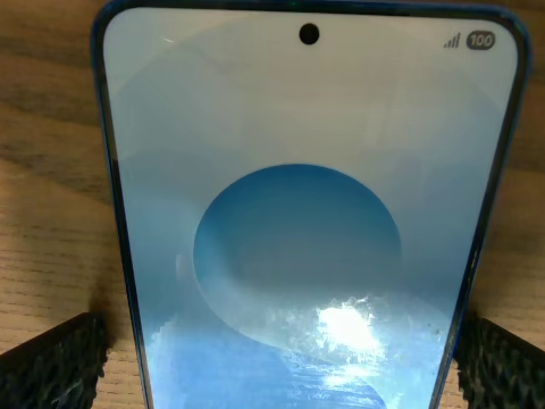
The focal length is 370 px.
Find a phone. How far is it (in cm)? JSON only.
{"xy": [309, 118], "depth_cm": 6.9}
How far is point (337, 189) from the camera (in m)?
0.074
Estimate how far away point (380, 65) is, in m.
0.066
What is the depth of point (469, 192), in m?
0.075
